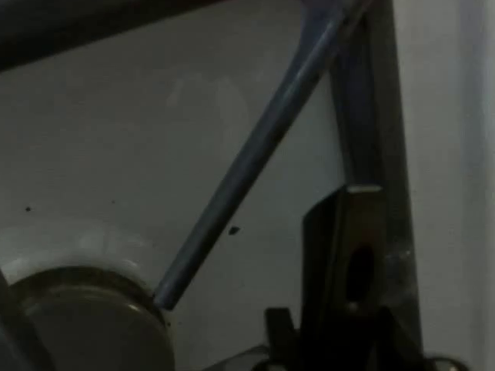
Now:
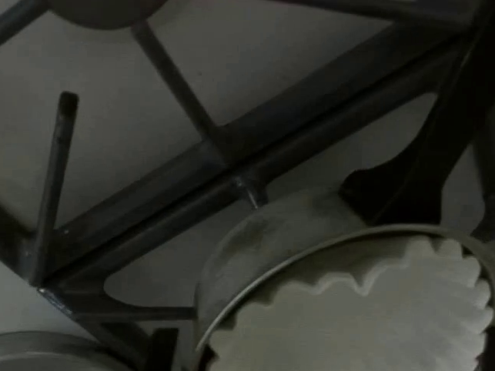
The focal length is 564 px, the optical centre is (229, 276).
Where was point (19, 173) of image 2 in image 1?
out of view
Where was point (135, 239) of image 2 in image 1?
out of view
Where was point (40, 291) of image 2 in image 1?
out of view
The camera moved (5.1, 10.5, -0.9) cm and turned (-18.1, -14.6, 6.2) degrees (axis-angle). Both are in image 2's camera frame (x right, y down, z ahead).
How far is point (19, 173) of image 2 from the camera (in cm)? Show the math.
Match in image 1: out of view, so can't triangulate
Estimated depth: about 28.6 cm
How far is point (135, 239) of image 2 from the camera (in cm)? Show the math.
Match in image 1: out of view, so can't triangulate
Estimated depth: about 30.1 cm
